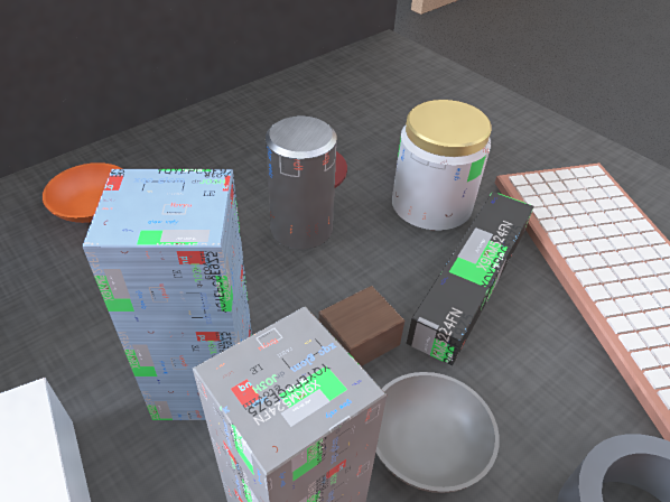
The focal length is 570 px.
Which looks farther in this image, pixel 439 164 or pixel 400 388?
pixel 439 164

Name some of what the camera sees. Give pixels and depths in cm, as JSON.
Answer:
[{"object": "box", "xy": [468, 278], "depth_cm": 52.2}, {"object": "bowl", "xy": [436, 433], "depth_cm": 45.0}, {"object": "block", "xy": [364, 325], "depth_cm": 48.0}]

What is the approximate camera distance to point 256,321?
20.72 inches

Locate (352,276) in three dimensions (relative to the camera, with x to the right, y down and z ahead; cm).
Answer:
(1.7, 2.5, 57.1)

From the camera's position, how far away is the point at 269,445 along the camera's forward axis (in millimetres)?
244

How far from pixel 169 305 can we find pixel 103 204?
0.07 metres

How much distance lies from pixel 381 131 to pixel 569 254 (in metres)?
0.29

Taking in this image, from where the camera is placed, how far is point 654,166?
2.355 ft

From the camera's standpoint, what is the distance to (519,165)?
0.71 meters

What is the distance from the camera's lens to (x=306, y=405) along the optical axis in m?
0.26

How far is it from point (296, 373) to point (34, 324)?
356 millimetres

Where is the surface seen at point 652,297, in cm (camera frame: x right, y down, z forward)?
(29.6, 4.4, 54.7)

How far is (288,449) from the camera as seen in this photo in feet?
0.80

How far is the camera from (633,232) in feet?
1.99

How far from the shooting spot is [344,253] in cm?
59.3

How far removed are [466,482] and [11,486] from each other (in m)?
0.30
